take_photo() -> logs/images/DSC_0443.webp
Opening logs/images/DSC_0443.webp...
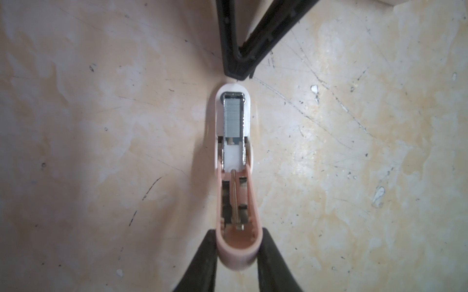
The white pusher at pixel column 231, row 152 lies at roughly 120 millimetres from the camera.
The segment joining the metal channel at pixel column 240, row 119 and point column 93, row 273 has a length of 172 millimetres.
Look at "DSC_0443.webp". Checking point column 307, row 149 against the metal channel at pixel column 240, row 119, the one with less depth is the metal channel at pixel column 240, row 119.
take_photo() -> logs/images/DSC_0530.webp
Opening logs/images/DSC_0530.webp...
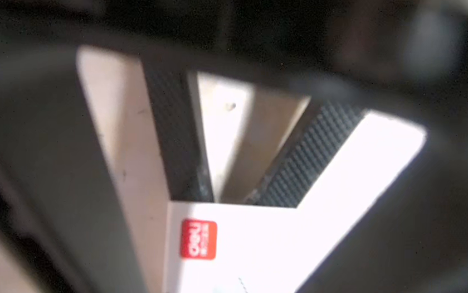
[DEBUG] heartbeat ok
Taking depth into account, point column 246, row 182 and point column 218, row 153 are 11 millimetres apart.
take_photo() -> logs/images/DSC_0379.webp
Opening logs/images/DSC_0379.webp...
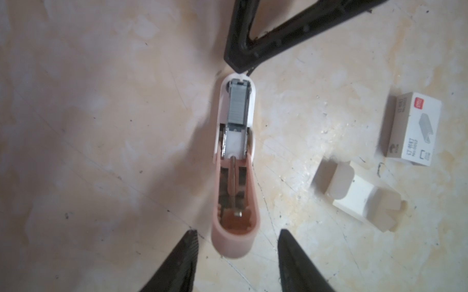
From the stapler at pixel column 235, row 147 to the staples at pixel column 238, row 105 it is 29 millimetres.
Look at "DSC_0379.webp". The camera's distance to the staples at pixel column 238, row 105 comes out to 130 millimetres.
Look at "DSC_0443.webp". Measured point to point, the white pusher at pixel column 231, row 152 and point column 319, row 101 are 89 millimetres apart.
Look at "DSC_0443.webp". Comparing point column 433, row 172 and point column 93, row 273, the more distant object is point column 433, row 172.
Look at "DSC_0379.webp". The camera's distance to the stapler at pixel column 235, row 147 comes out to 127 millimetres.
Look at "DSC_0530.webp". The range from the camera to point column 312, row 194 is 105 millimetres.
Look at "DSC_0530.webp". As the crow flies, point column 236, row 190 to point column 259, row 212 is 16 millimetres.
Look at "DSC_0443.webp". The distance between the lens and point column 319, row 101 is 144 millimetres.
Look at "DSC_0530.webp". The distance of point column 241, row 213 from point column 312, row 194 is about 26 millimetres.
